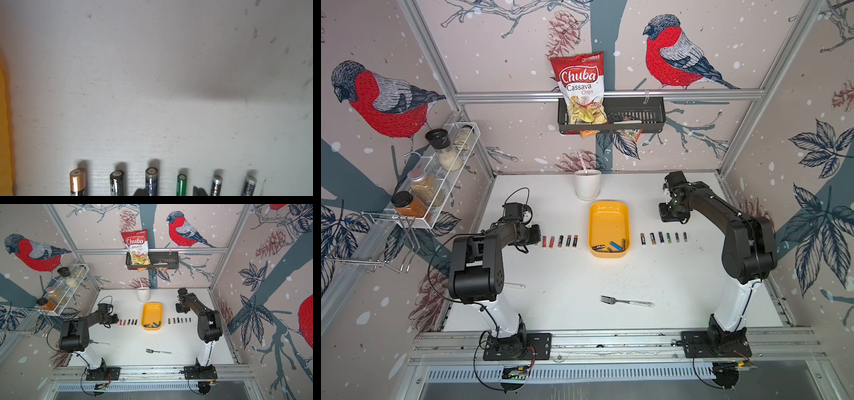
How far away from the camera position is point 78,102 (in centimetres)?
16.1

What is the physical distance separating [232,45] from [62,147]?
0.191 m

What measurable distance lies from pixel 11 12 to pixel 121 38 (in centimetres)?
10.0

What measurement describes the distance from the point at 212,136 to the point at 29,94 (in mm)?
185

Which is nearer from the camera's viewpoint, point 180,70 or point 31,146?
point 180,70

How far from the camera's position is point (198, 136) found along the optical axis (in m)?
0.155

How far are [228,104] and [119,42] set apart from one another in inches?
4.58

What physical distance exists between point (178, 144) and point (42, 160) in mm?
143

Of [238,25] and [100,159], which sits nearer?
[238,25]

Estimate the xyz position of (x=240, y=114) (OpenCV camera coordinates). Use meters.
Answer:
(0.084, 0.015, 0.150)

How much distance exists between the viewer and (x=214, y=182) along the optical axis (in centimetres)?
15.3

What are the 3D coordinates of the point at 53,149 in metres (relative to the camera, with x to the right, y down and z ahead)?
(-0.106, 0.049, 0.169)

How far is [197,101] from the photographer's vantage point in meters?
0.151

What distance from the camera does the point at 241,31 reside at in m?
0.141

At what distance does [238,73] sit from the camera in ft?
0.477

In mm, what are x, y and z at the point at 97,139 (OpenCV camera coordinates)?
(-59, 40, 164)

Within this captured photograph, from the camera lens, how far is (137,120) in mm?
158

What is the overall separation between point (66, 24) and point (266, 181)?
244 mm

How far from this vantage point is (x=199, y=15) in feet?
0.469

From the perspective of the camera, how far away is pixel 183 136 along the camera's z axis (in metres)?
0.157
